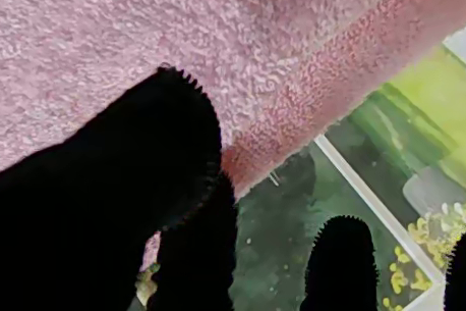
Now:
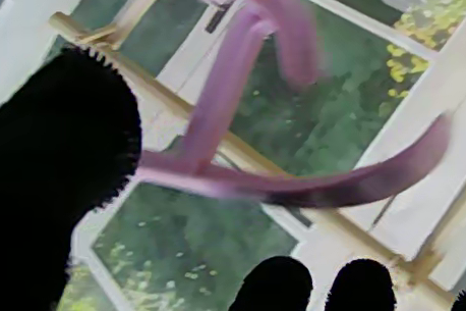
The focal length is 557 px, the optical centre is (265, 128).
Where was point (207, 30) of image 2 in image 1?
hidden
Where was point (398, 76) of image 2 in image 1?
[396, 286]
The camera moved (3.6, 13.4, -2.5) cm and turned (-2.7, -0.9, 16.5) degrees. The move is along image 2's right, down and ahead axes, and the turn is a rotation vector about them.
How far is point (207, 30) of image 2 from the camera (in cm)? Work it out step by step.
Match in image 1: hidden, so can't triangulate
Depth ≈ 72.5 cm
